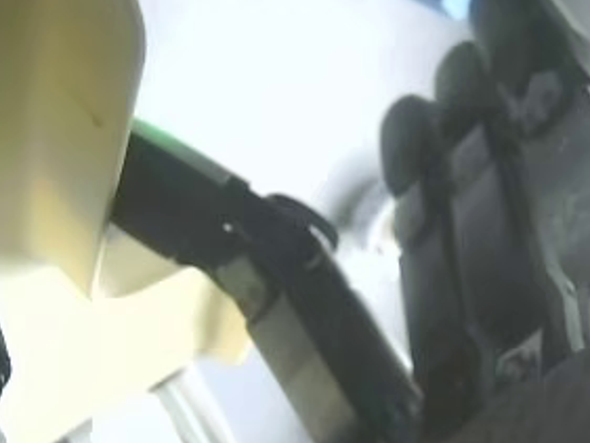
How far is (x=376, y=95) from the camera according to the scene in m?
0.293

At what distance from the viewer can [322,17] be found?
0.246 m

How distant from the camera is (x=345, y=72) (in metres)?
0.270

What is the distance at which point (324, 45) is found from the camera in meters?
0.254

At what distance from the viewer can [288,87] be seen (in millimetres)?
252

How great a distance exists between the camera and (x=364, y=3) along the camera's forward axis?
0.851 ft

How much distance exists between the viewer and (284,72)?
0.246 meters

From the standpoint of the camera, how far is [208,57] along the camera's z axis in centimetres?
21.7
